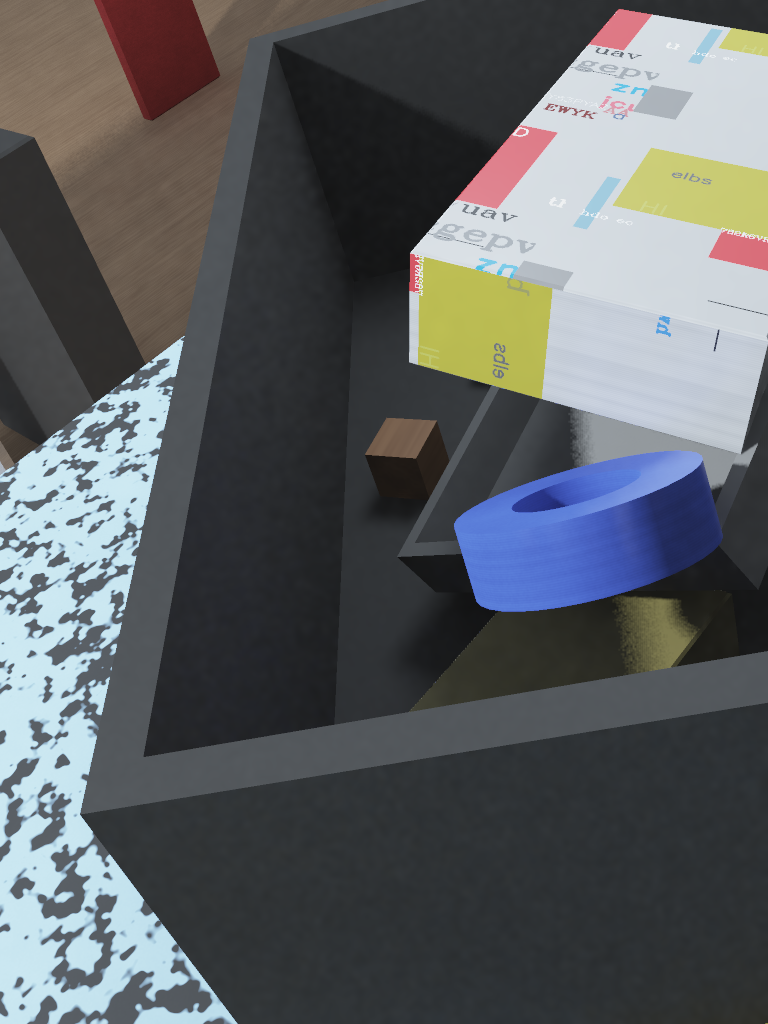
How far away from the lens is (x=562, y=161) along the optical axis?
356 mm

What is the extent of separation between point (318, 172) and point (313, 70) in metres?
0.046

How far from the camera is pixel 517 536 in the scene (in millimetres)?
278

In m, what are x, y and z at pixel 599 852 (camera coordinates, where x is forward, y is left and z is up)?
(0.248, -0.043, -0.067)

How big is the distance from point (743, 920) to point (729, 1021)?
46mm

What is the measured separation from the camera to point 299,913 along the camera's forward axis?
26.4 centimetres

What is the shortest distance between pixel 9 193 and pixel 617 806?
140.9cm

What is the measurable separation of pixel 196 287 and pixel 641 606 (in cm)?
16.2

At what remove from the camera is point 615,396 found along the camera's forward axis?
0.323m

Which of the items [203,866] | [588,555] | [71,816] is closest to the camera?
[203,866]

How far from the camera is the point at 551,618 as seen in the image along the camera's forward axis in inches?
14.09

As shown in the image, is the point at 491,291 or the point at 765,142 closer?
the point at 491,291

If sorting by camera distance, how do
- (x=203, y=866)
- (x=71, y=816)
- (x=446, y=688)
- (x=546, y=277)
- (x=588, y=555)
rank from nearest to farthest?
(x=203, y=866), (x=588, y=555), (x=546, y=277), (x=446, y=688), (x=71, y=816)

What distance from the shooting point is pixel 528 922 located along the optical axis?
0.265 metres

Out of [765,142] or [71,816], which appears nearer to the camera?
[765,142]

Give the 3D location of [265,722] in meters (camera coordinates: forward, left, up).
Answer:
(0.326, 0.031, -0.055)

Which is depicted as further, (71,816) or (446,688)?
(71,816)

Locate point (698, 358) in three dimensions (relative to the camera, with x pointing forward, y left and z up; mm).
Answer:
(304, -76, 37)

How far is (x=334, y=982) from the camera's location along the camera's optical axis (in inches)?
11.15

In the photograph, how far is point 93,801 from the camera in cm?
24.1

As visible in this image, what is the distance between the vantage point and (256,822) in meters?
0.241

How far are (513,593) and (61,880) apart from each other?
0.189 metres

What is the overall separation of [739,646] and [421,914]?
0.154 meters
